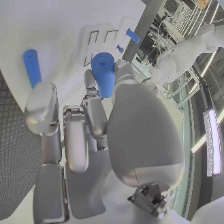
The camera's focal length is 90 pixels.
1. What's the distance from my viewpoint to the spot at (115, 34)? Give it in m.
0.152 m
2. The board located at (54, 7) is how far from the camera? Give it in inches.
2.1 in
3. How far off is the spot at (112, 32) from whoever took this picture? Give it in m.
0.140 m
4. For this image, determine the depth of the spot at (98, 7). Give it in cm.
9.5 cm
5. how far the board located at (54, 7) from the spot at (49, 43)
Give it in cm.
3.2 cm
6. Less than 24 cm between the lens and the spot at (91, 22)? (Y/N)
Y
